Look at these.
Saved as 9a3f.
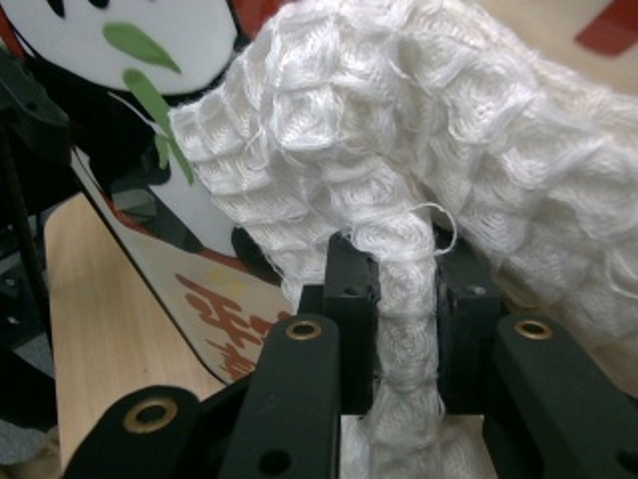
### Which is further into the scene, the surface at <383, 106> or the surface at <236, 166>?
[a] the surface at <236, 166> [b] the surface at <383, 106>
[a]

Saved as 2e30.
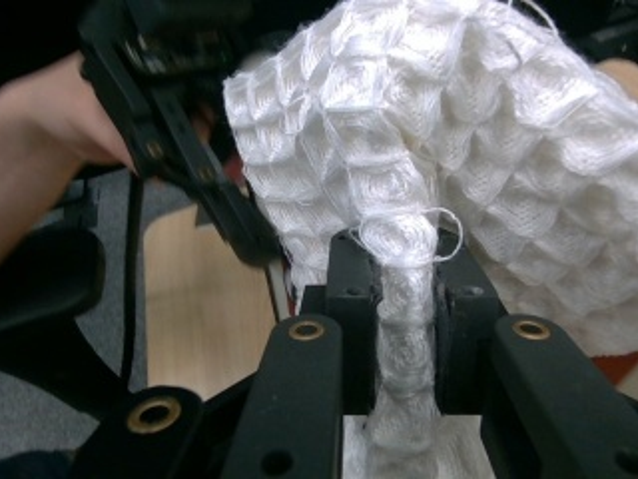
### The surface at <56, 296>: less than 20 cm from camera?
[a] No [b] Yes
[a]

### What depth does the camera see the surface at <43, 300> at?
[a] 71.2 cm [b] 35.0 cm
[b]

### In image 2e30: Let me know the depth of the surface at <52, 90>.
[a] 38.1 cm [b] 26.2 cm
[b]

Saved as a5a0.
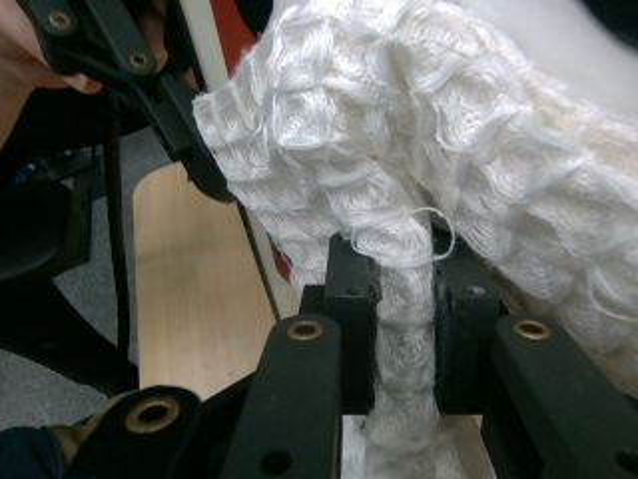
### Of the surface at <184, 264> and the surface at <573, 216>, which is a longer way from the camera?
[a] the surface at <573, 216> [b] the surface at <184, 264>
[b]

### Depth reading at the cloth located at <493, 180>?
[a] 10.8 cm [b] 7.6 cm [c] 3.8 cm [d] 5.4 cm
[b]

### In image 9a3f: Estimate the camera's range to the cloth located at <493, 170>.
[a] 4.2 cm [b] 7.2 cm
[b]

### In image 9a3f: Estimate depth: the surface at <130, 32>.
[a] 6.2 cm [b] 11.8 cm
[b]

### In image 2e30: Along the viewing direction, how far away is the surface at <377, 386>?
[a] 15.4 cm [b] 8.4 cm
[b]

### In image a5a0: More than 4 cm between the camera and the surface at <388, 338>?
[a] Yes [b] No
[a]

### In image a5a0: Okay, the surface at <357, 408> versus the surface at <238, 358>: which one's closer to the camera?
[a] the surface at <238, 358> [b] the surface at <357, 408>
[b]

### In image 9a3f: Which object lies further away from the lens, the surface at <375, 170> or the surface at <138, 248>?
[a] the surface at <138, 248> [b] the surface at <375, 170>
[a]

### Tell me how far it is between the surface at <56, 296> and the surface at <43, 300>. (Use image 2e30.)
1.0 cm

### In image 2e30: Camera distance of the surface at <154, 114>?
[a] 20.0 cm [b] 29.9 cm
[a]

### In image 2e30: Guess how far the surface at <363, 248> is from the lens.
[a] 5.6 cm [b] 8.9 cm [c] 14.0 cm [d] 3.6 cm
[b]

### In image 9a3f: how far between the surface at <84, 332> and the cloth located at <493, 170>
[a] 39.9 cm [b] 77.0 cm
[a]

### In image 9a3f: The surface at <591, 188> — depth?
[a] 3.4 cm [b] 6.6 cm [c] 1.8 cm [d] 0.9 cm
[b]

